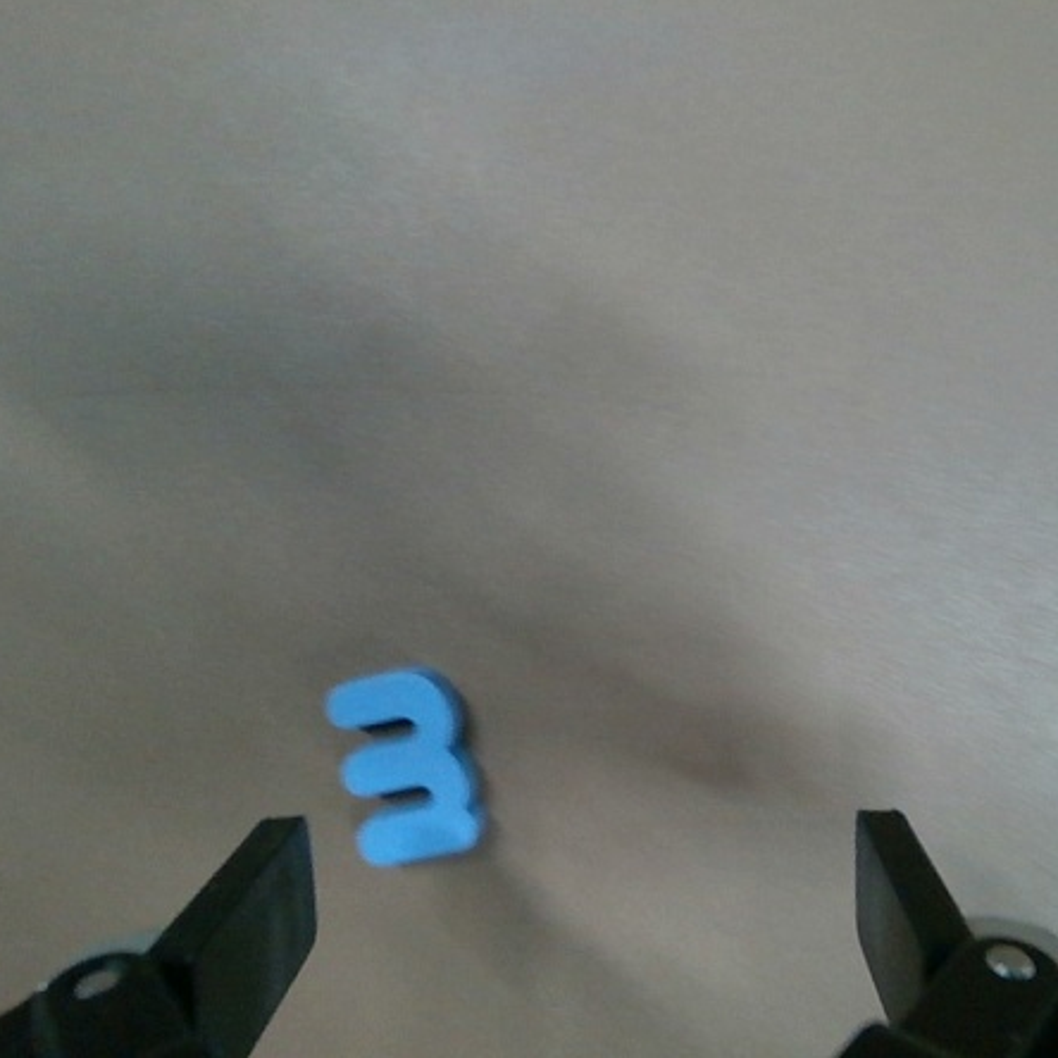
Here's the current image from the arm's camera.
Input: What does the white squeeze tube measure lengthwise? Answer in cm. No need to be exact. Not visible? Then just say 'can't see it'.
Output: can't see it
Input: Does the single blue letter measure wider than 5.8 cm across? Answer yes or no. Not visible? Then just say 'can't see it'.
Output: no
